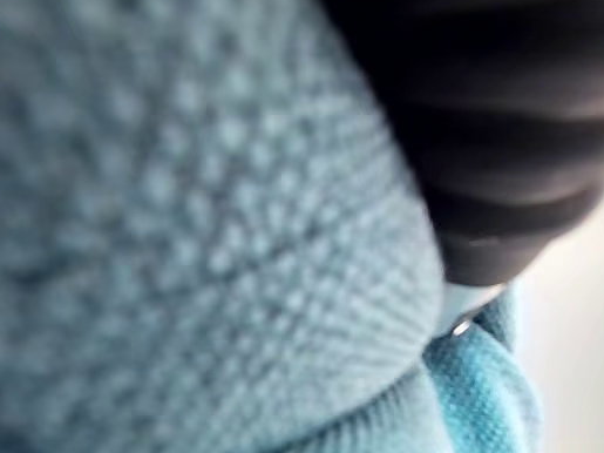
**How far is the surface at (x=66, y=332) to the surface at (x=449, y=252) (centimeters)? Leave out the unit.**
6.0

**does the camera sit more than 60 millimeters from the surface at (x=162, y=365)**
nope

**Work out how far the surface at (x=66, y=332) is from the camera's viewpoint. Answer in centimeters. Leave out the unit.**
3.6

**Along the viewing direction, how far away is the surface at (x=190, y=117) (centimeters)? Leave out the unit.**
4.4

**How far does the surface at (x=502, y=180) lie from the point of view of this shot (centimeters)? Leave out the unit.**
5.1

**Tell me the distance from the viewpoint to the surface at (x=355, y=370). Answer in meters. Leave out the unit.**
0.050

